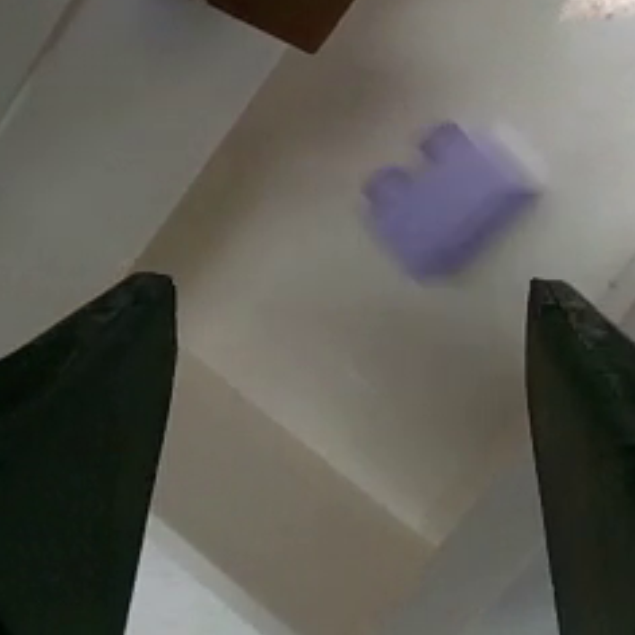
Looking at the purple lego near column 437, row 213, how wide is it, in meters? Around 0.026 m, I'd say.
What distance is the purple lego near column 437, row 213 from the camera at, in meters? Looks like 0.272 m.
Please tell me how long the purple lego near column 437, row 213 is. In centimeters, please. That's around 3.9 cm.
